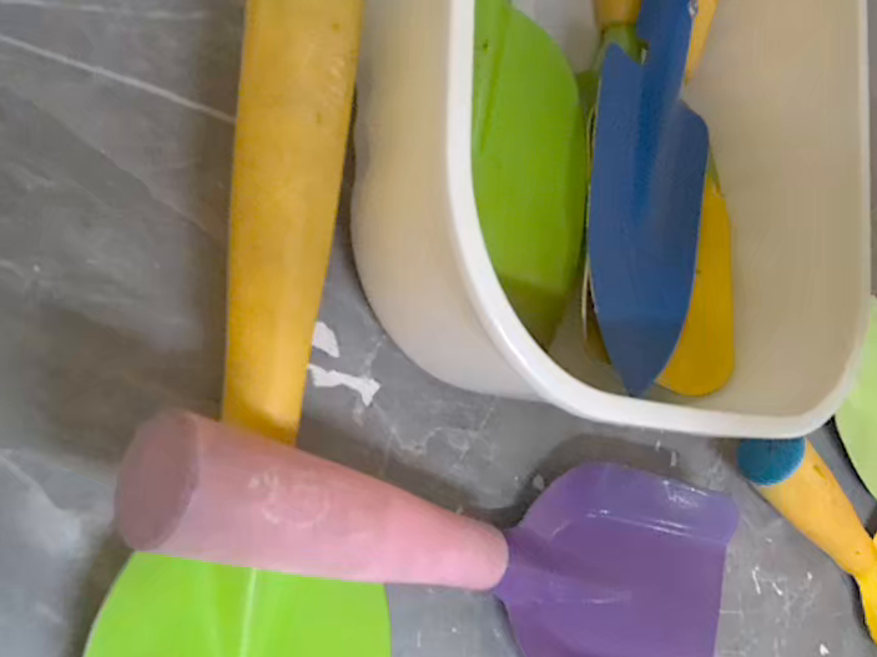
1. If the pink shovel handle stays put, does the purple shovel need a nudge closer to the camera or farther from the camera to meet it?
closer
2. Is the pink shovel handle less than 1 cm wide? Yes or no?
No.
3. The pink shovel handle is the target. Which way does the purple shovel have to move in the image to reach it, right or left?
left
